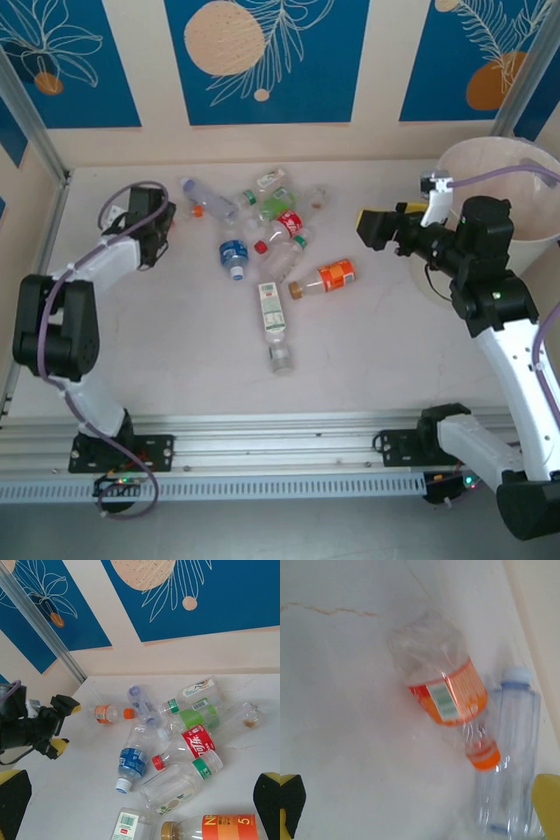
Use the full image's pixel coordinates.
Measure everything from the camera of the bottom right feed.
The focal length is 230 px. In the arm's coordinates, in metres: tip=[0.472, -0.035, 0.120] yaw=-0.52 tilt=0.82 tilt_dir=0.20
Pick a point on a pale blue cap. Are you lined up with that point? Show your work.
Pale blue cap: pixel (516, 675)
Where the gripper would land if lowered vertically: (334, 753)
Gap right in the picture ~ 0.186 m
Gap up in the picture ~ 0.069 m
Picture right, in the arm's axes = (cos(yaw), sin(yaw)) = (cos(-0.52), sin(-0.52)) = (0.868, -0.497)
Picture up, in the arm's axes = (-sin(yaw), cos(yaw)) = (0.497, 0.868)
Move = gap right * picture right + gap up * picture up = 0.186 * (0.868, -0.497) + 0.069 * (0.497, 0.868) = (0.196, -0.033) m
Goal = tip + move = (0.472, -0.035) + (0.196, -0.033) = (0.668, -0.068) m
Distance to move = sqrt(0.196**2 + (-0.033)**2) = 0.199 m
Lined up (within 0.02 m)? 0.199 >= 0.02, so no
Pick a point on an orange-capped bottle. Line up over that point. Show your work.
Orange-capped bottle: pixel (444, 691)
Where the gripper would land if lowered vertically: (334, 753)
Gap right in the picture ~ 0.061 m
Gap up in the picture ~ 0.044 m
Picture right, in the arm's axes = (cos(yaw), sin(yaw)) = (cos(-0.52), sin(-0.52)) = (0.868, -0.497)
Picture up, in the arm's axes = (-sin(yaw), cos(yaw)) = (0.497, 0.868)
Move = gap right * picture right + gap up * picture up = 0.061 * (0.868, -0.497) + 0.044 * (0.497, 0.868) = (0.075, 0.008) m
Goal = tip + move = (0.472, -0.035) + (0.075, 0.008) = (0.547, -0.027) m
Distance to move = sqrt(0.075**2 + 0.008**2) = 0.075 m
Already lined up (within 0.02 m)? 0.075 >= 0.02, so no
